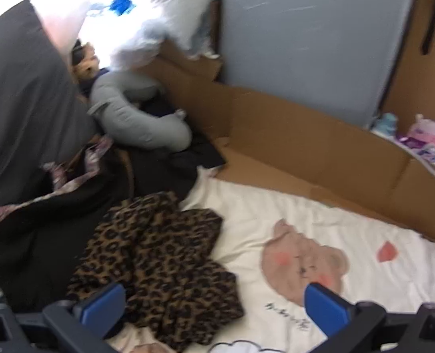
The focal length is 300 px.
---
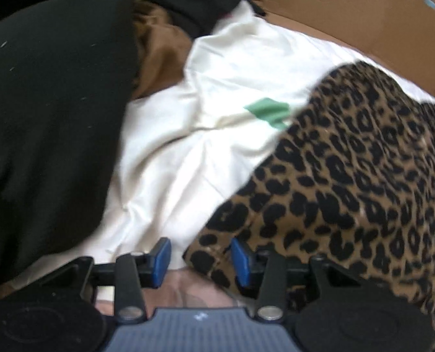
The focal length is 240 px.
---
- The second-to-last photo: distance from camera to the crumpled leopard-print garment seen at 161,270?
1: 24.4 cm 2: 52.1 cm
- 2: 52.1 cm
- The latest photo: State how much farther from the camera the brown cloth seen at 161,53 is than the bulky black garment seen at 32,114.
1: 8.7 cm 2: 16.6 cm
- 1: 8.7 cm
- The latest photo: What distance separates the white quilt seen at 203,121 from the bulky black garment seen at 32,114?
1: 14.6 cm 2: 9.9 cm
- 1: 14.6 cm
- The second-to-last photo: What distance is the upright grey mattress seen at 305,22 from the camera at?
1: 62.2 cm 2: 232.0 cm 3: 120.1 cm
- 1: 62.2 cm
